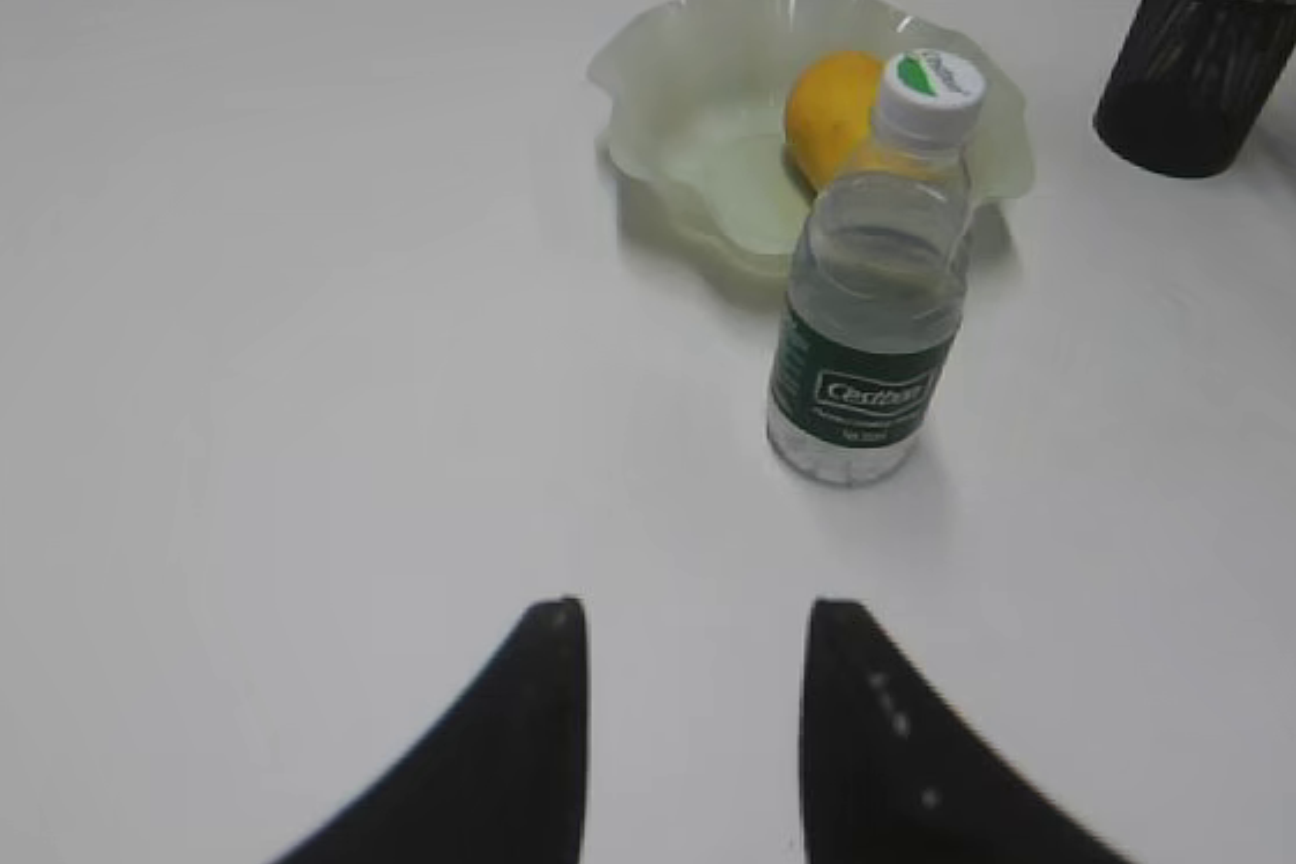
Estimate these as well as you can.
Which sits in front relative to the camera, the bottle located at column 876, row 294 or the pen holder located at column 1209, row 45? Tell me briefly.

The bottle is closest.

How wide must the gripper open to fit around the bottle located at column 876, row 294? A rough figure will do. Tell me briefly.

That'd be about 57 millimeters.

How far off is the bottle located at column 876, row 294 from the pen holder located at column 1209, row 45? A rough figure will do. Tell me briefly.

I'd say 300 millimeters.

